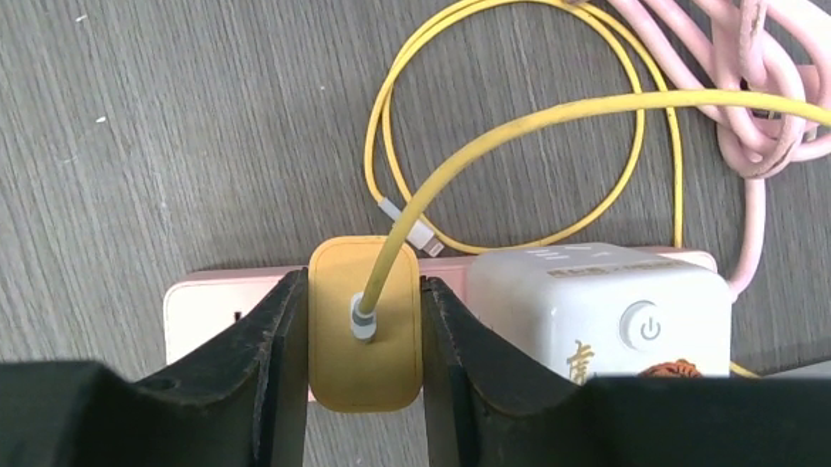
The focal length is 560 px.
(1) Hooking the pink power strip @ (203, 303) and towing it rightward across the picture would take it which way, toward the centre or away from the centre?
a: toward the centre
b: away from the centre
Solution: a
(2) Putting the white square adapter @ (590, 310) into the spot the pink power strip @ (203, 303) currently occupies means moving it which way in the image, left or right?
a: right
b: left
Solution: b
